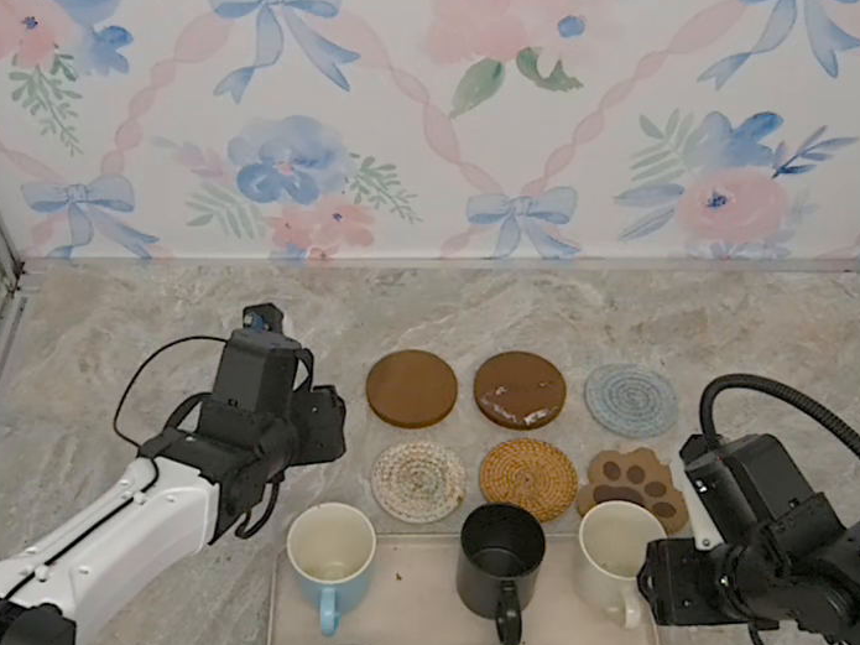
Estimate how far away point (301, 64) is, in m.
1.043
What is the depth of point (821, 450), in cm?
105.4
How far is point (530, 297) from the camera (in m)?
1.198
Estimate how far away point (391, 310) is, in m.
1.187
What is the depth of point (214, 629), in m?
0.918
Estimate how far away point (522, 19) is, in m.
0.998
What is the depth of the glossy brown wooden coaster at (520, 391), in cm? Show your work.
Real size ≈ 10.8 cm
Edges: (475, 391), (566, 391)
Size in pixels = 566 - 475 = 91 px
Focal length ≈ 920 px
Distance from the camera = focal length × real size / size in pixels = 920 × 10.8 / 91 = 109.2 cm
